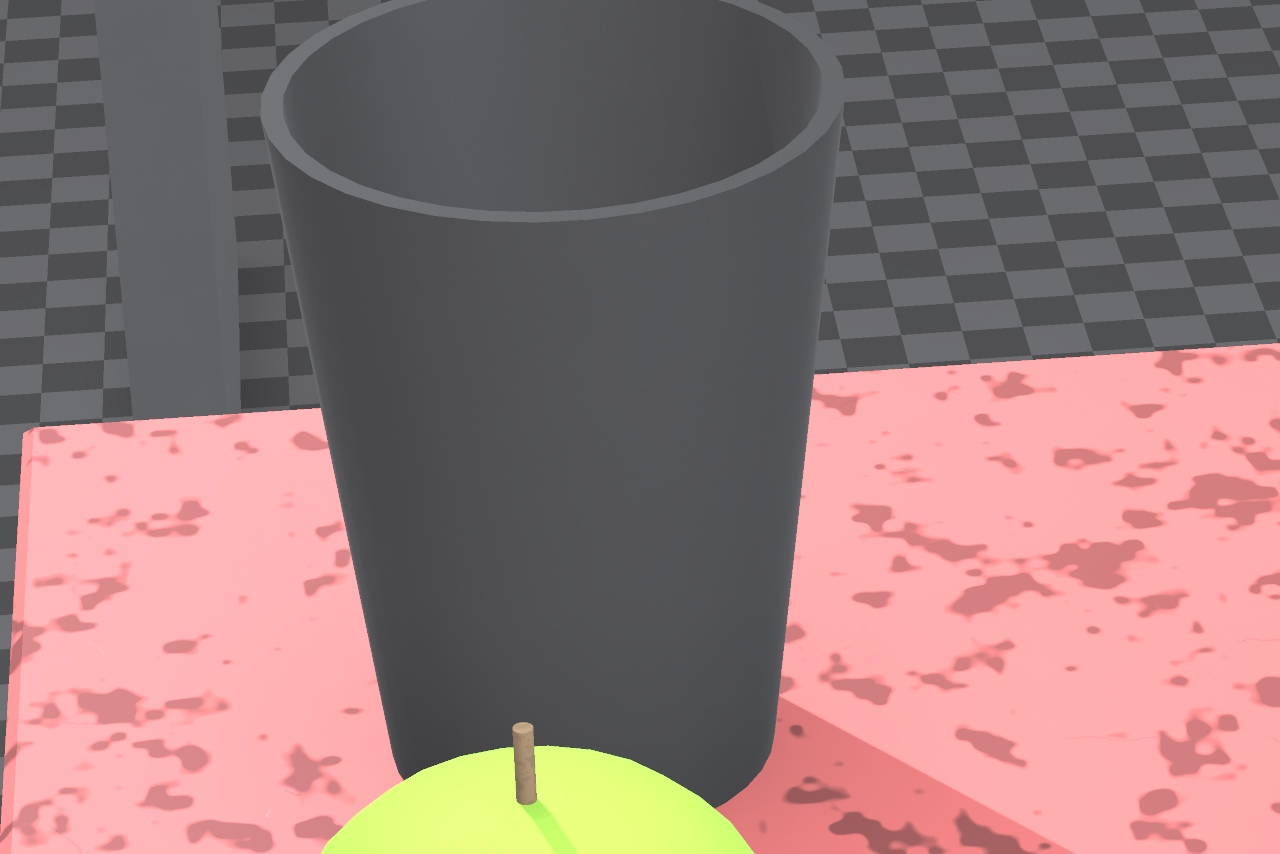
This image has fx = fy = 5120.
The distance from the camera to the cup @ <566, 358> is 66.9 cm.
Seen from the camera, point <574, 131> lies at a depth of 73.1 cm.
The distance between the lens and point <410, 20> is 71.9 cm.
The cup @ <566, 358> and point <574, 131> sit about 7.1 cm from each other.
